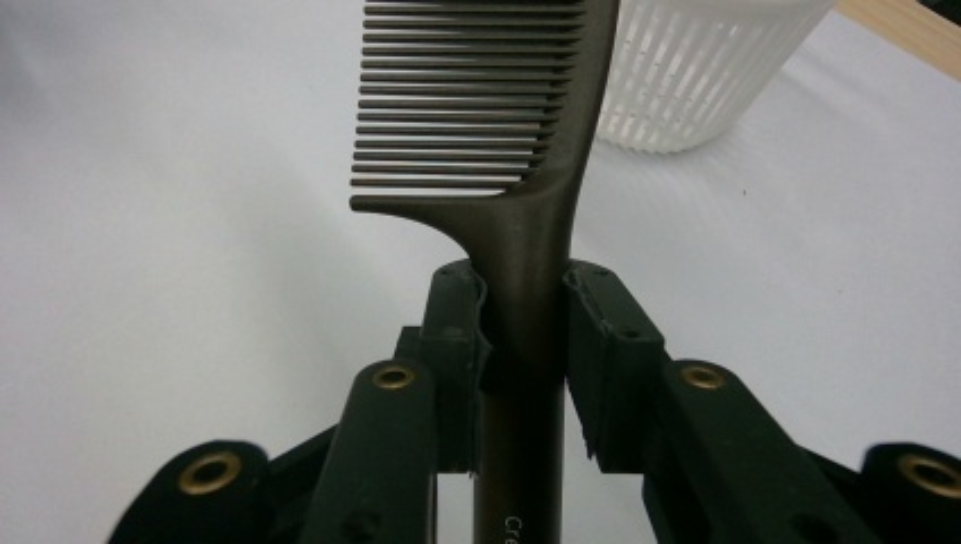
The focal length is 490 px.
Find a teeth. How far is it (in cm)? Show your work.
Position in the image: (468, 62)
Opposite edges: (361, 91), (562, 96)
Span in the image = √((562 - 361)² + (96 - 91)²) = 201 px
Physical span ≈ 3.8 cm
Distance from the camera = focal length · physical span / span in the image = 490 · 3.8 / 201 = 9.3 cm
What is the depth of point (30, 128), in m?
0.248
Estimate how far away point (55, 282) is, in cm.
21.3
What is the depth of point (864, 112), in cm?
27.4
